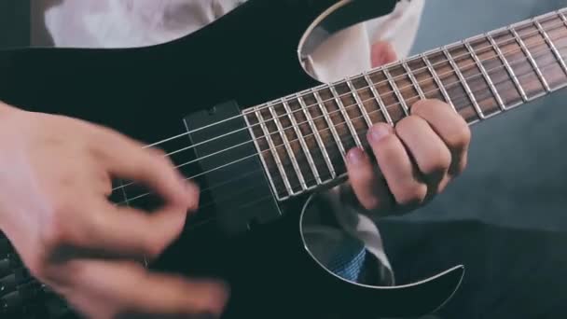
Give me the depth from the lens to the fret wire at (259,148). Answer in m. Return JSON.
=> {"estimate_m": 0.457}
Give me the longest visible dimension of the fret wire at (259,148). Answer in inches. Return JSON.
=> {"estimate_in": 2.6}
